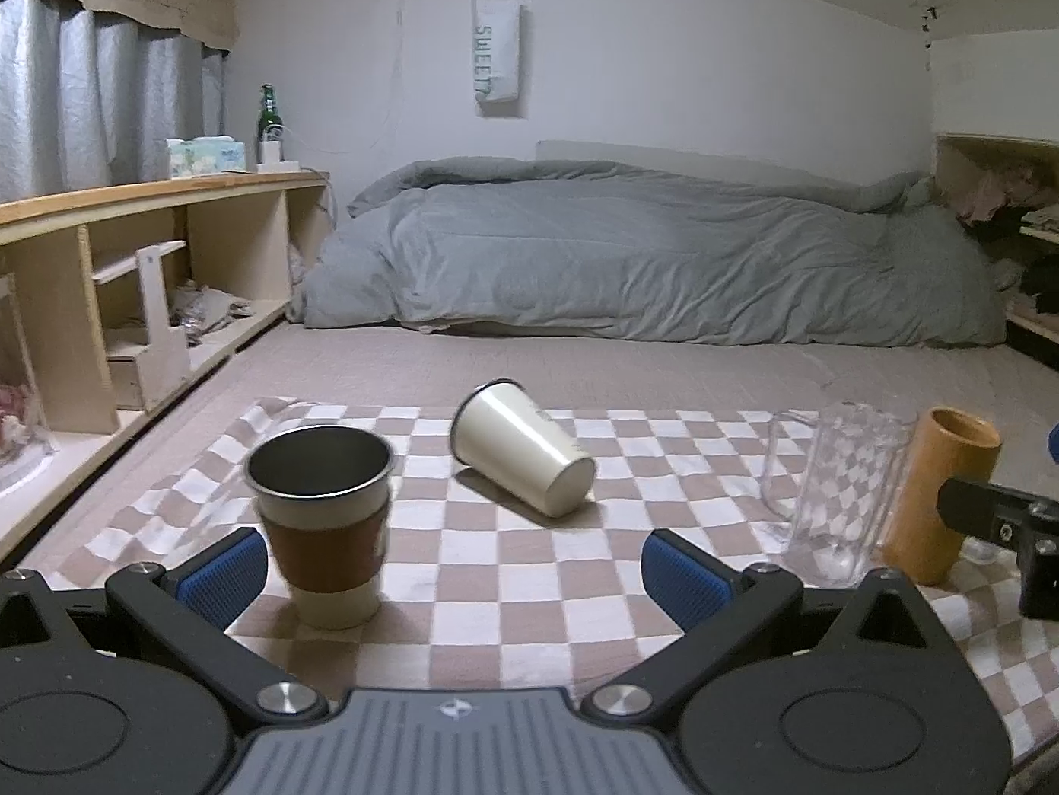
Estimate the smooth matt cream cup at (524, 457)'s real width, not how big it looks in the image. A rough figure will do. Reply in plain English.
The width across the smooth matt cream cup at (524, 457) works out to 7 centimetres.
Say which is more distant from the camera: the smooth matt cream cup at (524, 457) or the shiny metal cup at (323, 529). Reply in plain English.
In terms of distance to the camera, between the smooth matt cream cup at (524, 457) and the shiny metal cup at (323, 529) the larger belongs to the smooth matt cream cup.
Any idea how far the wooden cup at (923, 530) is from the soft checked cloth at (500, 576)? A rough figure will do. Reply in plain English.
A string stretched from the wooden cup at (923, 530) to the soft checked cloth at (500, 576) would measure 32 centimetres.
Before I go further, how long is the smooth matt cream cup at (524, 457)? A rough figure will do. Reply in plain English.
The longest side of the smooth matt cream cup at (524, 457) is approximately 12 centimetres.
